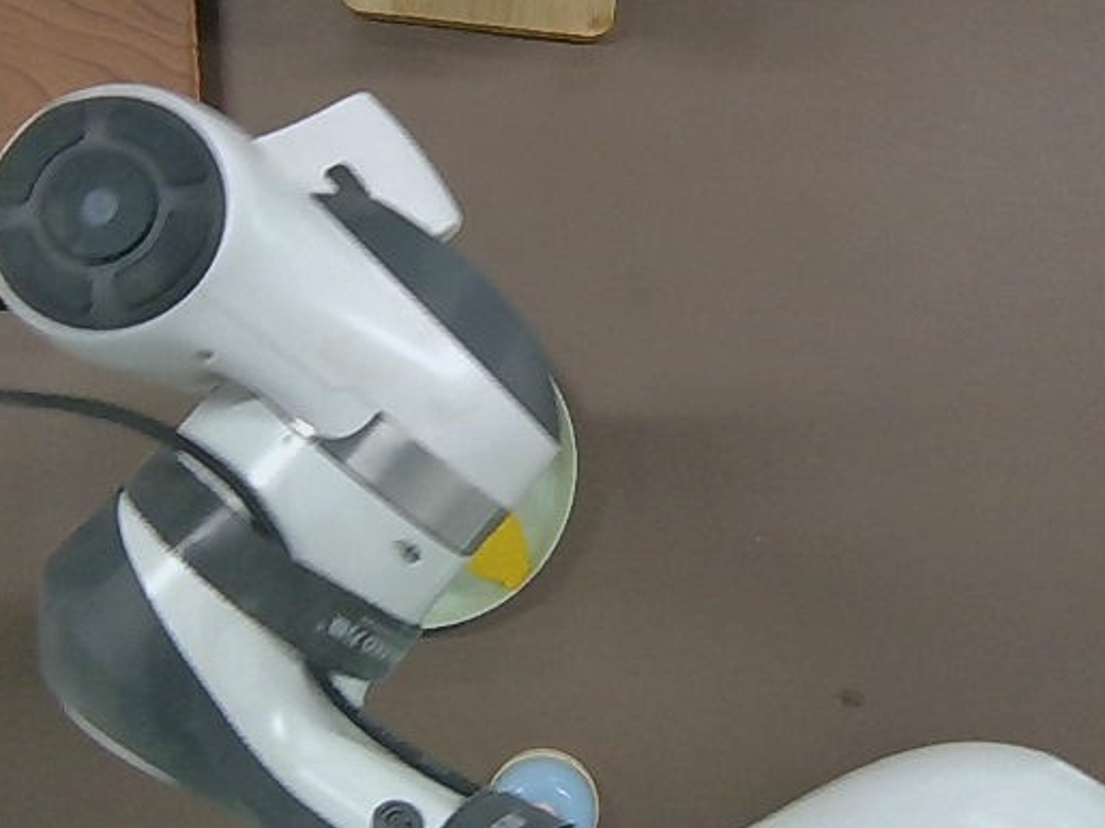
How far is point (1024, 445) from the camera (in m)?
0.848
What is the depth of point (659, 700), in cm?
83.7
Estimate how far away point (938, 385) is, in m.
0.852
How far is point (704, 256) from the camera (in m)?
0.855
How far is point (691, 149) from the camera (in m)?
0.865
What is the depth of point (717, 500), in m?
0.844
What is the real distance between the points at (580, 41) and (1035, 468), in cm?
36.4
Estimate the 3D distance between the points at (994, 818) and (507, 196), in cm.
56.1
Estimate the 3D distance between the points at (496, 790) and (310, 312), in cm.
47.3
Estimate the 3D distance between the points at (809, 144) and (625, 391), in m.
0.183
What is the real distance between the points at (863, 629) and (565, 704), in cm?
17.6
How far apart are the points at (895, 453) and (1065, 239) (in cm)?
16.1
